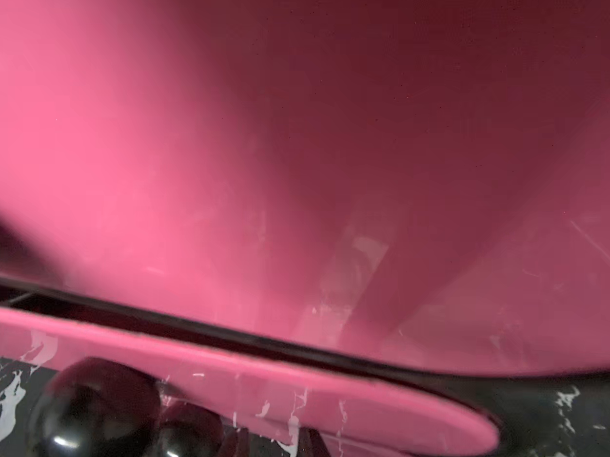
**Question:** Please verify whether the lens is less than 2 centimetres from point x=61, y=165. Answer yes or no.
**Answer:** No

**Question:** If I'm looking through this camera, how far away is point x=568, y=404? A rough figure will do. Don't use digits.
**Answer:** Sixteen centimetres

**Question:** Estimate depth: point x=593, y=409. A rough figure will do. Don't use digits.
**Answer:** Sixteen centimetres

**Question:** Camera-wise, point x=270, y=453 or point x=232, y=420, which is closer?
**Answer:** Point x=232, y=420

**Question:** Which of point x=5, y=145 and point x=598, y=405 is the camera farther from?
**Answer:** Point x=598, y=405

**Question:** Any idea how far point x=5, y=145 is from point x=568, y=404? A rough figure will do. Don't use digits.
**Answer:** Twenty-two centimetres

